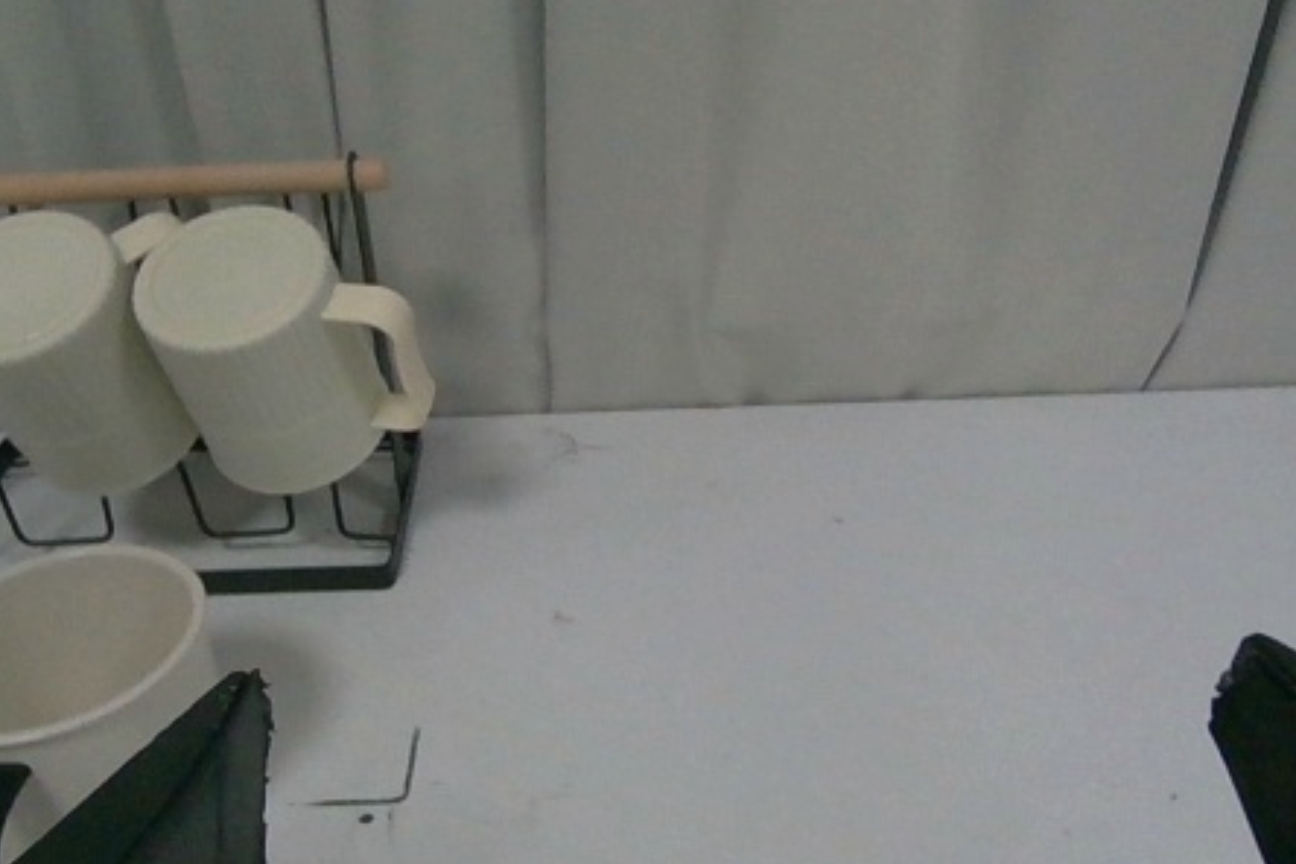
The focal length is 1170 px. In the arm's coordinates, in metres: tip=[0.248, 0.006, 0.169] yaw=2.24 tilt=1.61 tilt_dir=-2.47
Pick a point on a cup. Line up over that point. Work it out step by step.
Cup: at (62, 681)
Going straight down, the gripper lands: below the image
Error right in the image ≈ -0.212 m
Error up in the image ≈ 0.248 m
Image right, in the arm's axes = (cos(yaw), sin(yaw)) = (cos(2.24), sin(2.24)) = (-0.620, 0.784)
Image up, in the arm's axes = (-sin(yaw), cos(yaw)) = (-0.784, -0.620)
Move = error right · image right + error up · image up = -0.212 · (-0.620, 0.784) + 0.248 · (-0.784, -0.620) = (-0.063, -0.320) m
New position = tip + move = (0.248, 0.006) + (-0.063, -0.320) = (0.185, -0.314) m
Distance to move = √((-0.063)² + (-0.320)²) = 0.326 m
Already lined up (within 0.02 m)? 0.326 ≥ 0.02, so no
